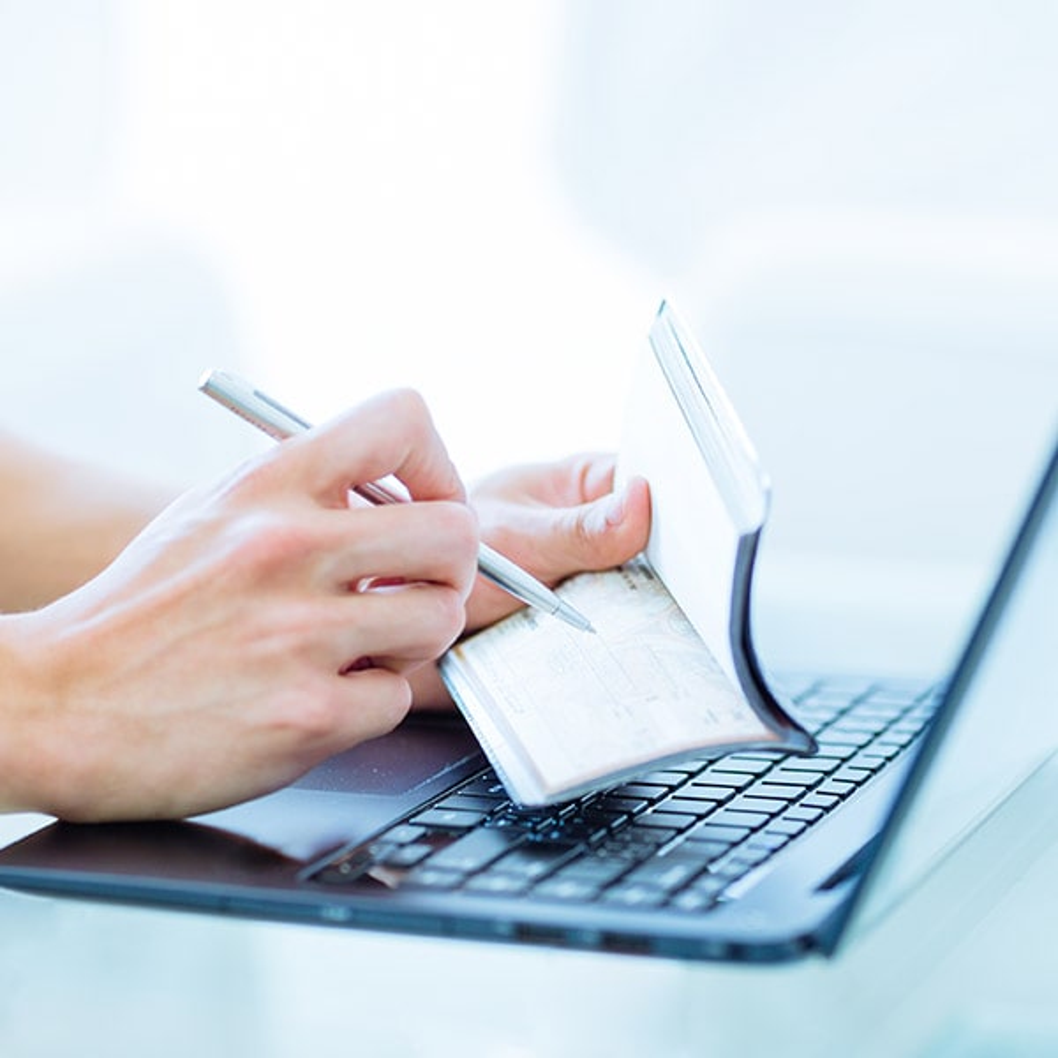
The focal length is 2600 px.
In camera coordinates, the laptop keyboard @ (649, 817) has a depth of 105.9 cm.
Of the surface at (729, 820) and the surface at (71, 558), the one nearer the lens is the surface at (729, 820).
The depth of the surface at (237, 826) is 106.2 cm.
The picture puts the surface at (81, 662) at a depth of 106.0 cm.
